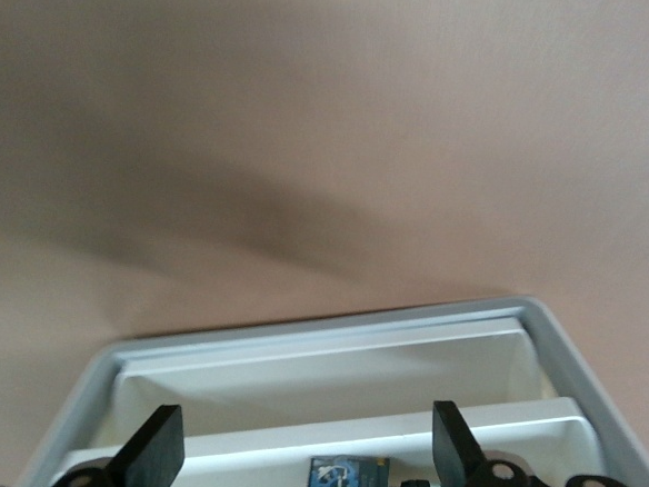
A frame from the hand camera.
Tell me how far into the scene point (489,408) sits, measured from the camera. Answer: 21.4cm
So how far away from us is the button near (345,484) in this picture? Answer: 20.8cm
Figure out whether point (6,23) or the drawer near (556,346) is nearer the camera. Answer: point (6,23)
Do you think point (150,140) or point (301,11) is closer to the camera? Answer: point (301,11)
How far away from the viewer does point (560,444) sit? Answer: 20.6cm
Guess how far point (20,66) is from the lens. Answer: 19.9cm
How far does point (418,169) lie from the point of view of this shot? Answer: 22.5cm
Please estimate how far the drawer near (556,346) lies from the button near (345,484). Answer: 13.5cm
